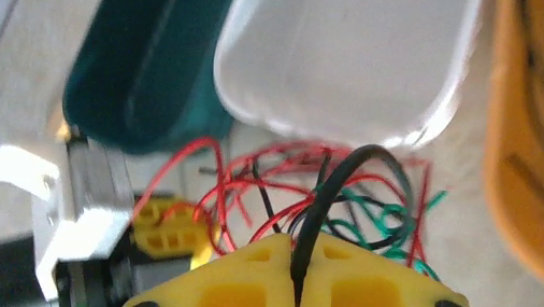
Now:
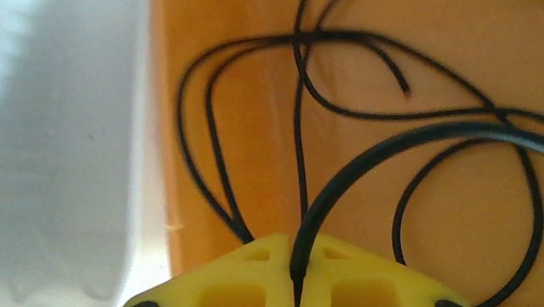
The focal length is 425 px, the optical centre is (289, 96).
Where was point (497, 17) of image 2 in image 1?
out of view
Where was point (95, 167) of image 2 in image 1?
[344, 38]
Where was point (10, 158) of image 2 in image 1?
[278, 10]
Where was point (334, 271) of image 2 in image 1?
on the gripper
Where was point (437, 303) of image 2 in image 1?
on the gripper
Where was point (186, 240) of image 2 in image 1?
[506, 86]
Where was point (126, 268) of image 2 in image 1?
[441, 94]
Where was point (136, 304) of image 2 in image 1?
on the gripper
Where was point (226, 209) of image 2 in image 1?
[527, 80]
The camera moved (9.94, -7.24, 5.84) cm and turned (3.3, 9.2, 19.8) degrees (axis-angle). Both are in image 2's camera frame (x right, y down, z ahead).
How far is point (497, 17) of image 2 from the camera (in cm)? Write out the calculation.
In image 1: out of view, so can't triangulate
Depth by eye: about 17.4 cm
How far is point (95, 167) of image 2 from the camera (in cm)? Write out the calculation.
In image 1: (344, 38)
Lens distortion: small
Without the rotation = (344, 38) rotated by (-3.3, -9.2, -19.8) degrees = (258, 59)
Disparity in x = 258 - 95 = 163 px
Pixels from centre = 258 - 289 = -31 px
Depth = (focal length * move right - pixels from centre * move ahead) / disparity = (425 * 9.94 - (-31) * 5.84) / 163 = (4224.5 - (-181.04)) / 163 = 4405.54 / 163 = 27.0 cm
